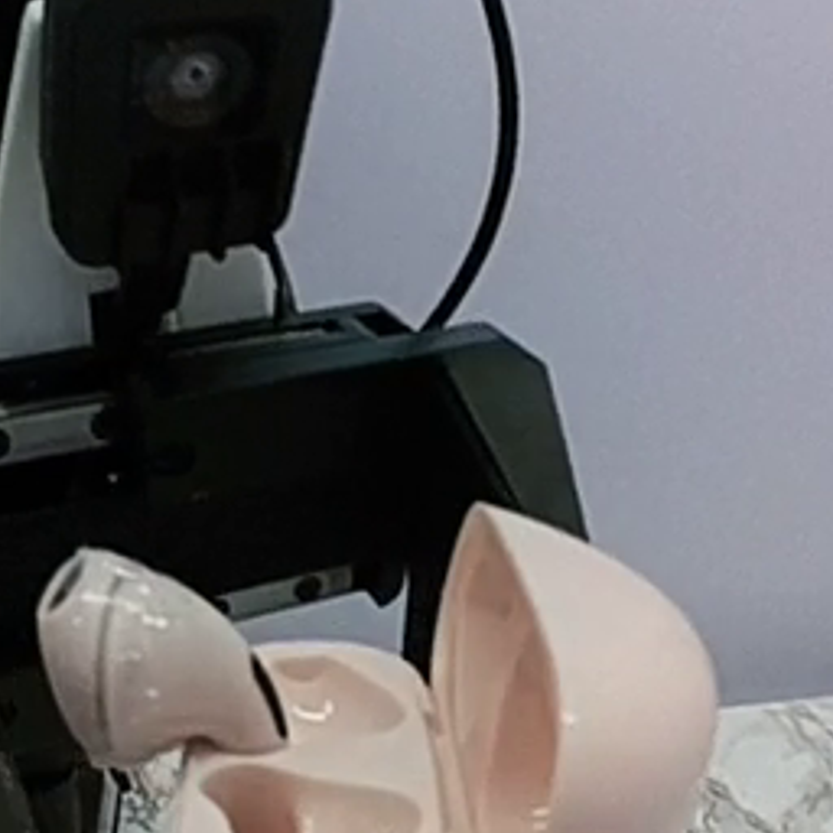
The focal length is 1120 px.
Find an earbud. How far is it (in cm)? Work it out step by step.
Location: (148, 665)
Edge pixels: (46, 664), (246, 644)
Size in the image = √((246 - 46)² + (664 - 644)²) = 201 px
Real size ≈ 1.6 cm
Distance from the camera = focal length × real size / size in the image = 1120 × 1.6 / 201 = 8.9 cm
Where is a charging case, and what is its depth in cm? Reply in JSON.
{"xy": [525, 785], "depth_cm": 7.1}
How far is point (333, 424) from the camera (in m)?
0.193
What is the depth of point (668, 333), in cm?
77.5
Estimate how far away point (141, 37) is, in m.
0.140
